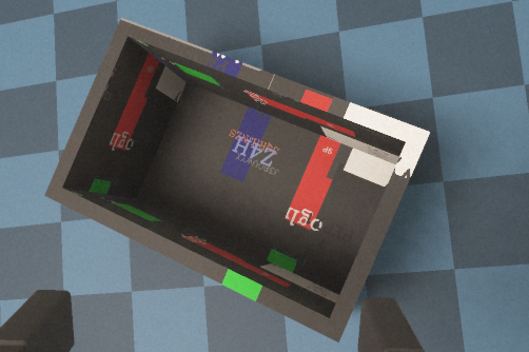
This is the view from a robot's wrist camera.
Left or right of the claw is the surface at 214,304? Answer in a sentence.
The answer is left.
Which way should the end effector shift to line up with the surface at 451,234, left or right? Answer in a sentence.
That's right.
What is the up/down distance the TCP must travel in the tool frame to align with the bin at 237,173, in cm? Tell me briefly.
Estimate: 0.3 cm up.
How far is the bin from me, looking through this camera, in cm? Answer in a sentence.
It's 28.5 cm away.
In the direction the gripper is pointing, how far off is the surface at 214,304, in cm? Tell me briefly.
14.3 cm more.
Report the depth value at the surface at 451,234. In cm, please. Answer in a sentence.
That's 25.9 cm.
